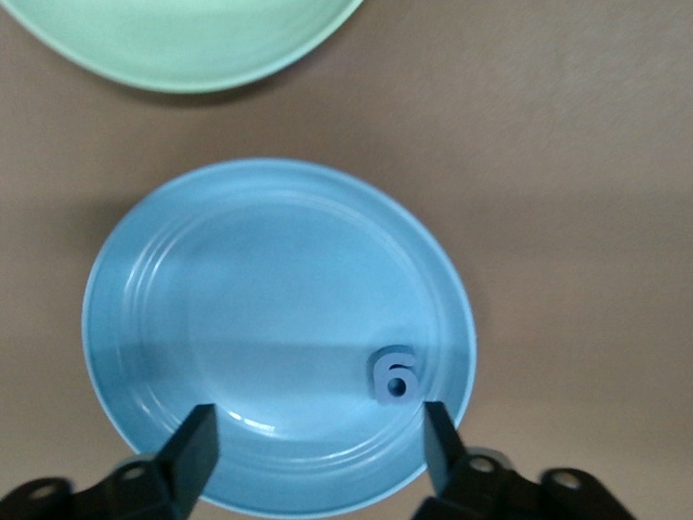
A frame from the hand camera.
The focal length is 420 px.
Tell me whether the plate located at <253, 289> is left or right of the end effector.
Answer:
Left.
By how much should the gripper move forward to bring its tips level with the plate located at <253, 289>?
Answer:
About 63 millimeters.
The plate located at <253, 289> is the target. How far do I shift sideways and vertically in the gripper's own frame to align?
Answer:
39 millimeters to the left; 38 millimeters up.
